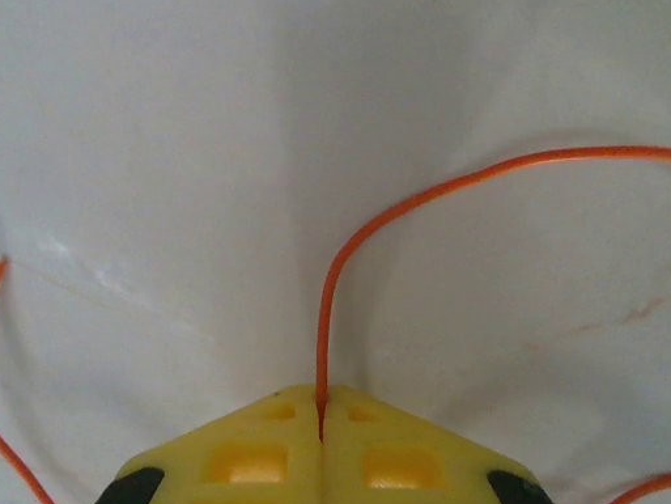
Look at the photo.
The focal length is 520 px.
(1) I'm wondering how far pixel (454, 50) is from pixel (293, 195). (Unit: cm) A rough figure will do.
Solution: 3 centimetres
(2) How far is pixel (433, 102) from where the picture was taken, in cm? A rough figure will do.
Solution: 8 centimetres
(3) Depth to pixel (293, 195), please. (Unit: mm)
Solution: 84 millimetres
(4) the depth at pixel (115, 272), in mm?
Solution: 91 millimetres
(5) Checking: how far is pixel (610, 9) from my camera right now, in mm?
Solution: 72 millimetres
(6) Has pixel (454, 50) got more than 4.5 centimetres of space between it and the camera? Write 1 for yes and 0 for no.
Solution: 1
